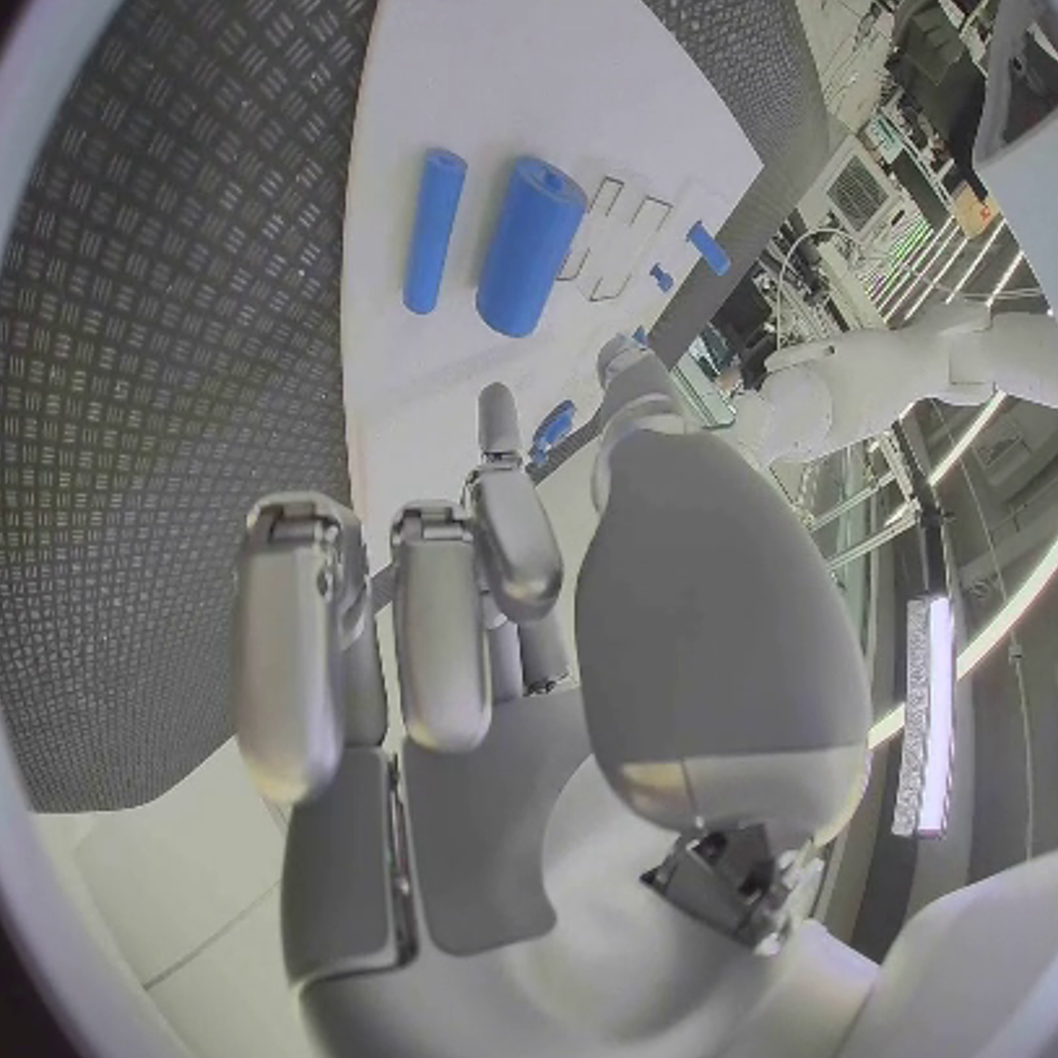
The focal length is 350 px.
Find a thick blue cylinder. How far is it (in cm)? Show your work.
Location: (531, 243)
Opposite edges: (494, 327), (557, 170)
Apparent size = √((557 − 494)² + (327 − 170)²) = 169 px
Physical size ≈ 6.2 cm
Depth = focal length × physical size ÷ apparent size = 350 × 6.2 ÷ 169 = 12.8 cm
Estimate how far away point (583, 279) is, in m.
0.222
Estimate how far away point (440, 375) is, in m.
0.192
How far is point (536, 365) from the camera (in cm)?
28.0
